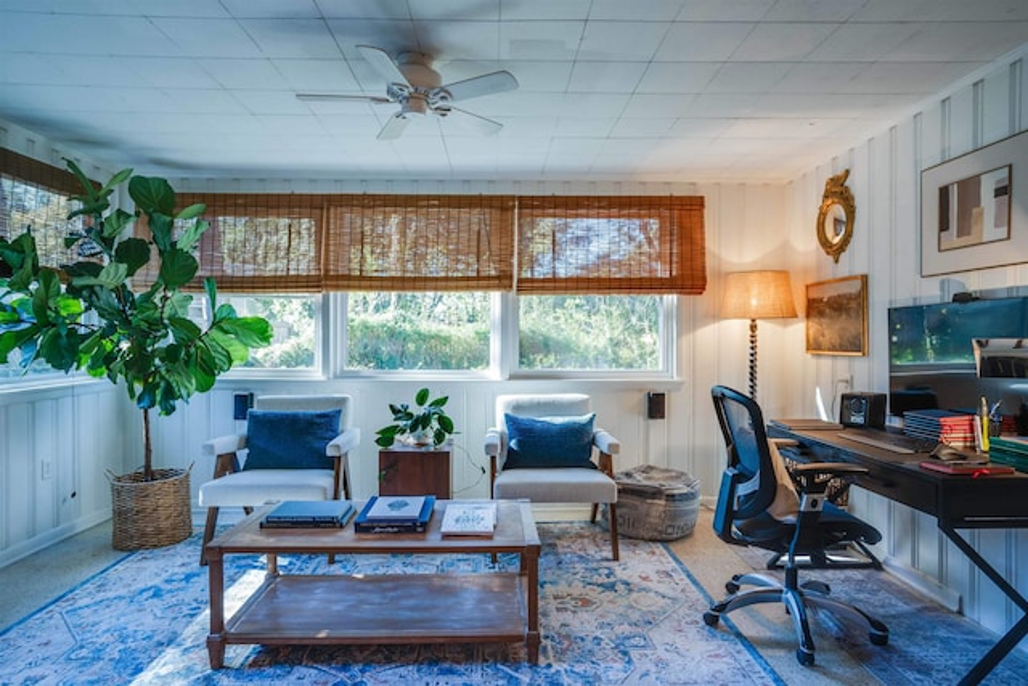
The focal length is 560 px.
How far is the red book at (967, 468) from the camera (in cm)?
184.0
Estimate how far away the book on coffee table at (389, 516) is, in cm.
216.4
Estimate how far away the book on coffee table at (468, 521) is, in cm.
223.0
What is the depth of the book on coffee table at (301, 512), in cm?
221.1
